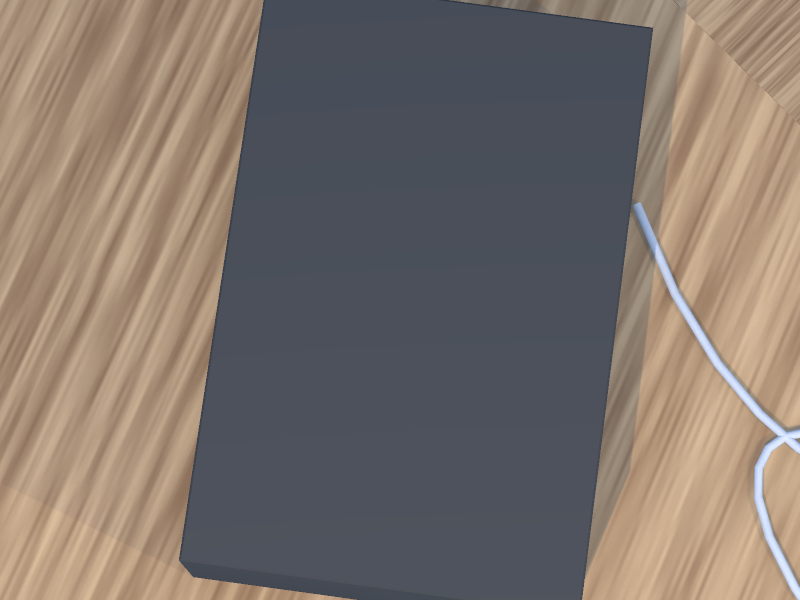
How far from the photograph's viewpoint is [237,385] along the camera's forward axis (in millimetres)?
935

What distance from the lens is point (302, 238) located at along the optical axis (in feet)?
3.098

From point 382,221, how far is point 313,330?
1.80 inches

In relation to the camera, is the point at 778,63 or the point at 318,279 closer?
the point at 318,279

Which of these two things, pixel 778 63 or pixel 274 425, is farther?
pixel 778 63

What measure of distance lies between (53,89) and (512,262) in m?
0.205

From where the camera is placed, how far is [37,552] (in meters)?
1.001

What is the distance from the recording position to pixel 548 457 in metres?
0.931

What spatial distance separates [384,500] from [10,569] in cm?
16.0

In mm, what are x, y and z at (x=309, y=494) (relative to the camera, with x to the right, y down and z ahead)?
(-31, 67, 928)

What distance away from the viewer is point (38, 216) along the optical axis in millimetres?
1024

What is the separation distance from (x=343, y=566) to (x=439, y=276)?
107 mm

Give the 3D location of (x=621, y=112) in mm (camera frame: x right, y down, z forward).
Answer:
(78, -66, 953)

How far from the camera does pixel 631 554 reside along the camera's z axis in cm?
100.3

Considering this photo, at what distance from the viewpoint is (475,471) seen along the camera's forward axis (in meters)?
0.930

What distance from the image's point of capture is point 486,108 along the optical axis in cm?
95.3

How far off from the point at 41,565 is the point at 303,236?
166mm

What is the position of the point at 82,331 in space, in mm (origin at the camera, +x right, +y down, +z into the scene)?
(-120, 12, 1016)

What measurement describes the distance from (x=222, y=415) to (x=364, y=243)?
7.8 cm

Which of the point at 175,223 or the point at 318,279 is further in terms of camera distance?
the point at 175,223

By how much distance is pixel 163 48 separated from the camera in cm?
103.6
